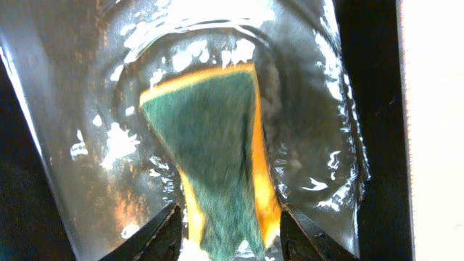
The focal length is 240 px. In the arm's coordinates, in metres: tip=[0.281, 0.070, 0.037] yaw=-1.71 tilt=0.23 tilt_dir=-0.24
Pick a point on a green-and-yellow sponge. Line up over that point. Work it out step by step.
Green-and-yellow sponge: pixel (210, 138)
Spot straight below the gripper: (228, 198)
Offset right in the image ≈ -0.008 m
Offset up in the image ≈ 0.028 m
Image right, in the arm's axes = (cos(yaw), sin(yaw)) = (cos(-1.71), sin(-1.71)) = (-0.139, -0.990)
Image up, in the arm's axes = (-sin(yaw), cos(yaw)) = (0.990, -0.139)
Move = offset right · image right + offset up · image up = -0.008 · (-0.139, -0.990) + 0.028 · (0.990, -0.139) = (0.029, 0.004) m
Target = tip + move = (0.281, 0.070) + (0.029, 0.004) = (0.310, 0.074) m
Length of the move = √(0.029² + 0.004²) = 0.029 m
Already lined up (within 0.02 m)? 0.029 ≥ 0.02, so no
